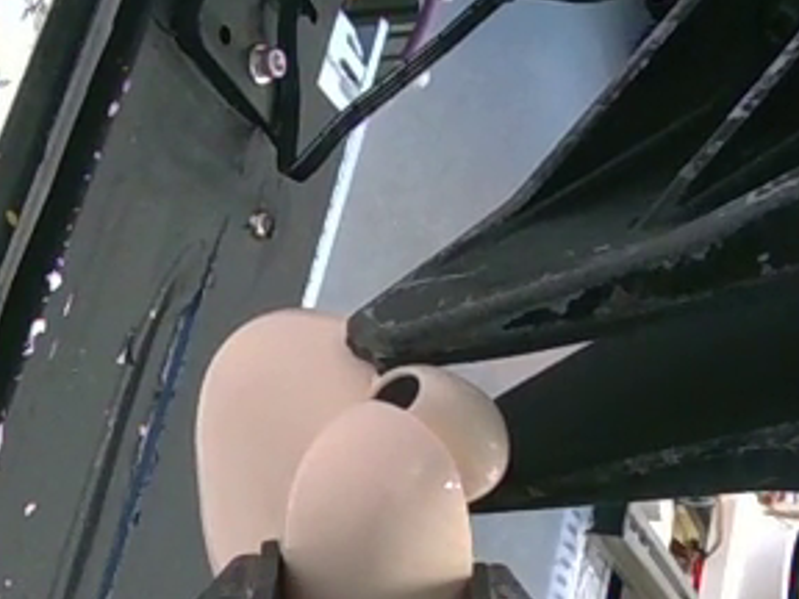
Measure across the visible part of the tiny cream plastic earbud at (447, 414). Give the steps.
Actual size ≈ 1.8 cm
Edges: (405, 367), (504, 476)
Size in pixels = √((504 − 405)² + (476 − 367)²) = 147 px
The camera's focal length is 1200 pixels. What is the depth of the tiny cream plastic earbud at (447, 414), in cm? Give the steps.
Distance = focal length × actual size ÷ size in pixels = 1200 × 1.8 ÷ 147 = 14.7 cm
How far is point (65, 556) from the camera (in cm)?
35.0
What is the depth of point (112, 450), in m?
0.364
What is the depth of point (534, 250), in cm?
14.4
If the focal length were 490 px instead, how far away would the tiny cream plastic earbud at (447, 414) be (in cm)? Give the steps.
Distance = focal length × actual size ÷ size in pixels = 490 × 1.8 ÷ 147 = 6.0 cm
